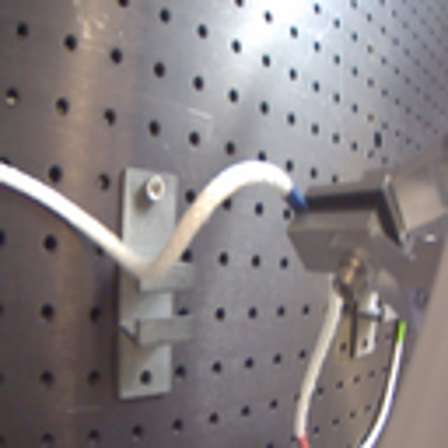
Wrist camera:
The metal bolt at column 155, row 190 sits 182 mm from the camera.
